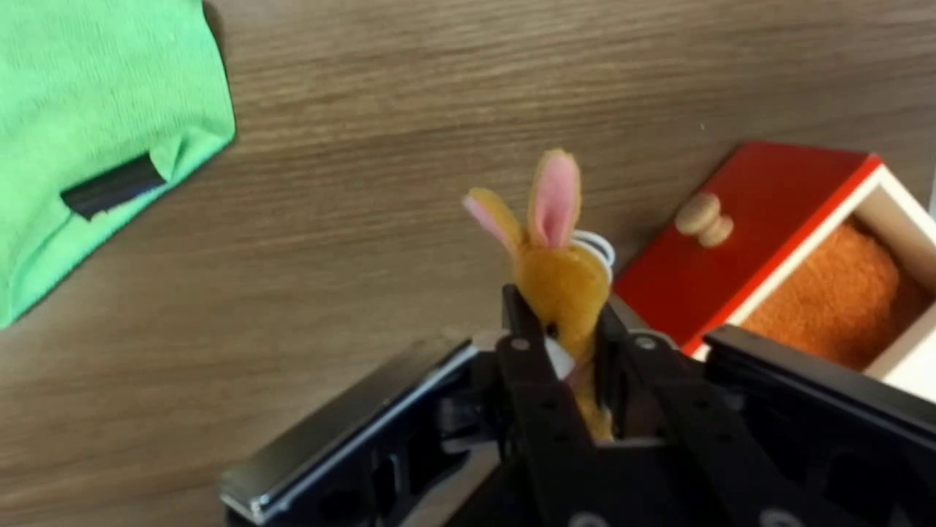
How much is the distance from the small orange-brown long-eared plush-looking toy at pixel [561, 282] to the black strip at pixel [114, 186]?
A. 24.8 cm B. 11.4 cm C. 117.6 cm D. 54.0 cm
A
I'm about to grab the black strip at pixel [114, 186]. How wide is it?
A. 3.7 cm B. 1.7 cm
B
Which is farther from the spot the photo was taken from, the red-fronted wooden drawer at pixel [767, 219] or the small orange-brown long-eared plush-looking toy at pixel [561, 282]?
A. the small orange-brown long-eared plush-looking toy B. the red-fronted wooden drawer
B
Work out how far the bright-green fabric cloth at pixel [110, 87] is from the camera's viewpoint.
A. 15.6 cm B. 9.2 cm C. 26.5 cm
C
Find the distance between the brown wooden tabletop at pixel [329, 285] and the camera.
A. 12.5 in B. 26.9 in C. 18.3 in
A
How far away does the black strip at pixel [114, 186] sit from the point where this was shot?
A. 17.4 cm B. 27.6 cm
B
